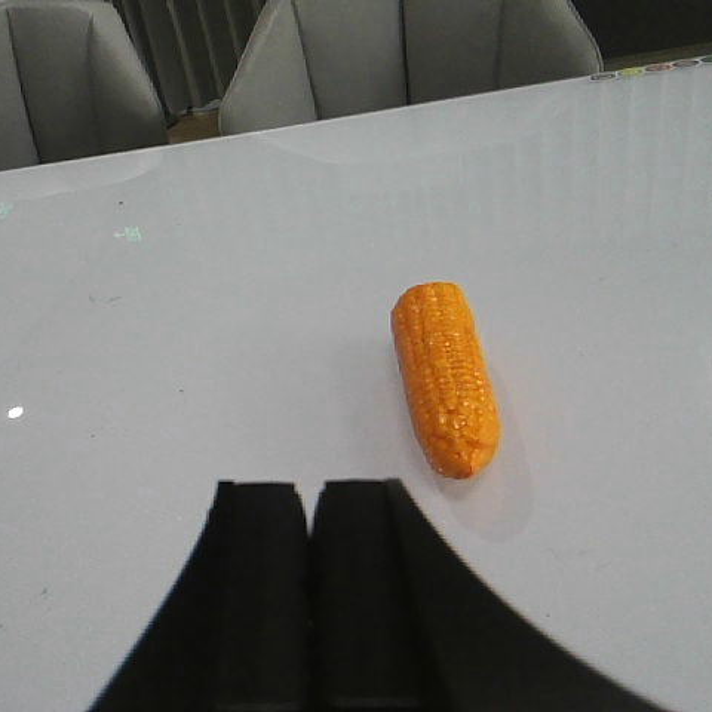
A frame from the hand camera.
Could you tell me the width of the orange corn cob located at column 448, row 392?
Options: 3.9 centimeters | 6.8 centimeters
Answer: 3.9 centimeters
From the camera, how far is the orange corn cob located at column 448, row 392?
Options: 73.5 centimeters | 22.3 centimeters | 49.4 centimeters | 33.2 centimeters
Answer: 33.2 centimeters
